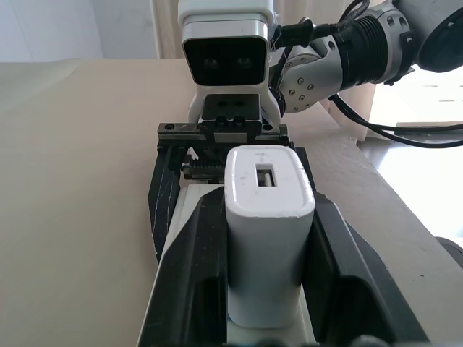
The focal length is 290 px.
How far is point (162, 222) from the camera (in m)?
0.14
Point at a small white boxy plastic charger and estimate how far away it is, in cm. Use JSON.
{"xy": [266, 231], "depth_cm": 6.8}
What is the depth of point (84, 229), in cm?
18.5
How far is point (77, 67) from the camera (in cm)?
59.0
